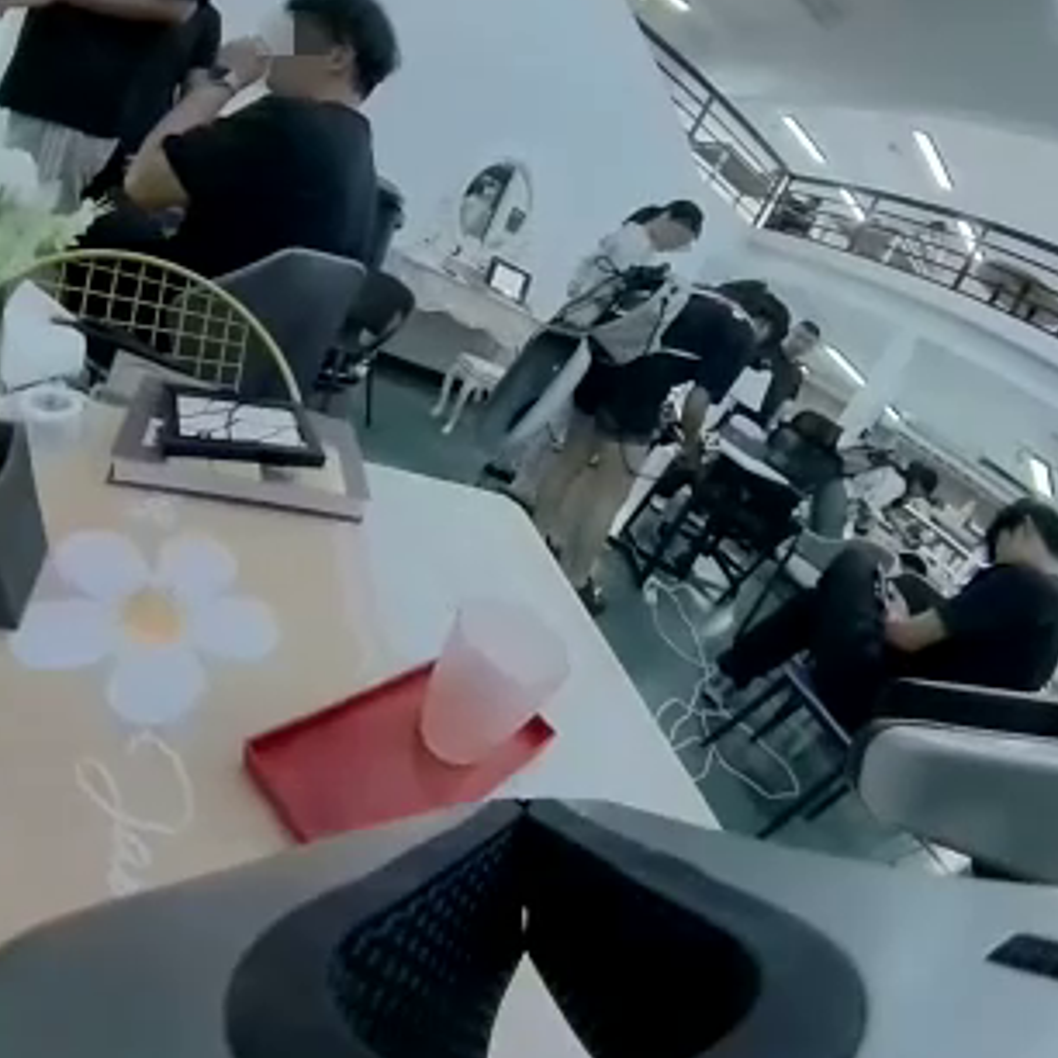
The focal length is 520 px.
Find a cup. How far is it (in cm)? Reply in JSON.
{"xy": [489, 679], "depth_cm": 29.5}
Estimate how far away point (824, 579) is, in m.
1.496
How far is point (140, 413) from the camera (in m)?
0.410
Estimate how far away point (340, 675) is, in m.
0.348
